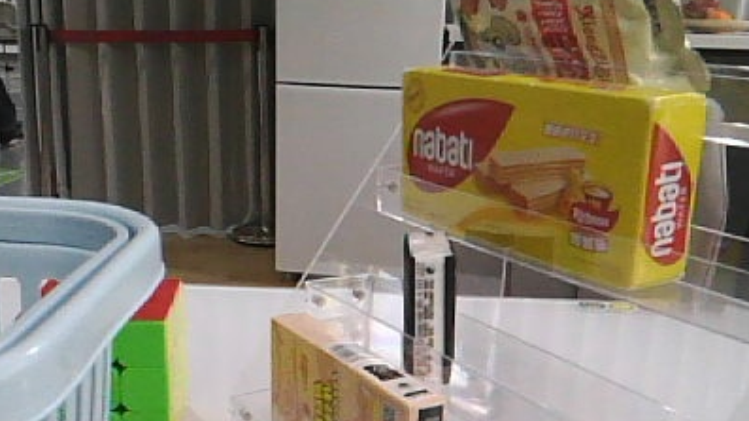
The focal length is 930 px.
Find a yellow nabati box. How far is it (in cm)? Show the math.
Pixel: (572, 174)
Endpoints: (539, 260), (557, 79)
Apparent span = sqrt((557 - 539)^2 + (260 - 79)^2) = 182 px
Actual span: about 9.2 cm
Distance = focal length * actual span / apparent span = 930 * 9.2 / 182 = 47.0 cm
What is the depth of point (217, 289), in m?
0.904
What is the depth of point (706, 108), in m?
0.429
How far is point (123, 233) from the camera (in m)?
0.374
